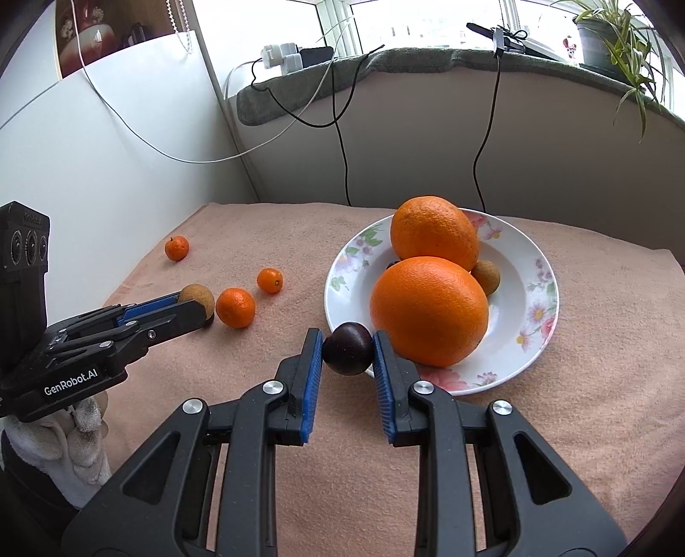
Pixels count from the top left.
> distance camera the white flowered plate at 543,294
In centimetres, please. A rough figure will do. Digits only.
15
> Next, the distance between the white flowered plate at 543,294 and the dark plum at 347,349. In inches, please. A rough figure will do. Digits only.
6
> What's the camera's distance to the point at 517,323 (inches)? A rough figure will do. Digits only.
6
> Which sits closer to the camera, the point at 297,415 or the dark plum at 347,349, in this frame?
point at 297,415
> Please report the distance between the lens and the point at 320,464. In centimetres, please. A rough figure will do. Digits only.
13
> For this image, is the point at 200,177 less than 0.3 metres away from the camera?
No
